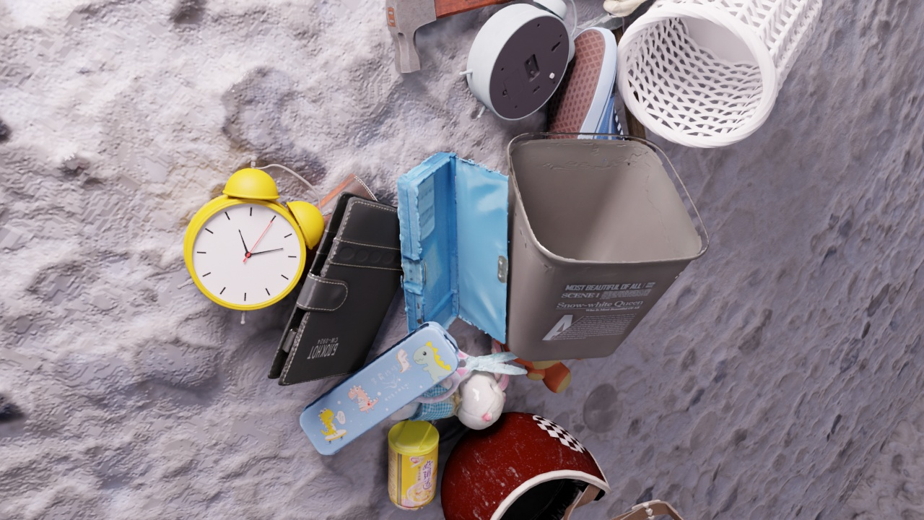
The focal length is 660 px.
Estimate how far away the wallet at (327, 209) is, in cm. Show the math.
Endpoints: (376, 196), (306, 267)
True span ≈ 10.8 cm
Span in pixels = sqrt((376 - 306)^2 + (267 - 196)^2) = 100 px
Distance from the camera = focal length * true span / span in pixels = 660 * 10.8 / 100 = 71.3 cm
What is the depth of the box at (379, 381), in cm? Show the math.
Endpoints: (308, 439), (453, 338)
True span ≈ 20.5 cm
Span in pixels = sqrt((453 - 308)^2 + (439 - 338)^2) = 177 px
Distance from the camera = focal length * true span / span in pixels = 660 * 20.5 / 177 = 76.4 cm
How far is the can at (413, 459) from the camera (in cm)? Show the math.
Endpoints: (413, 421), (412, 510)
True span ≈ 12.0 cm
Span in pixels = sqrt((413 - 412)^2 + (510 - 421)^2) = 89 px
Distance from the camera = focal length * true span / span in pixels = 660 * 12.0 / 89 = 89.0 cm
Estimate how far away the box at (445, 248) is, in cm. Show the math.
Endpoints: (447, 152), (447, 327)
True span ≈ 20.0 cm
Span in pixels = 327 - 152 = 175 px
Distance from the camera = focal length * true span / span in pixels = 660 * 20.0 / 175 = 75.4 cm
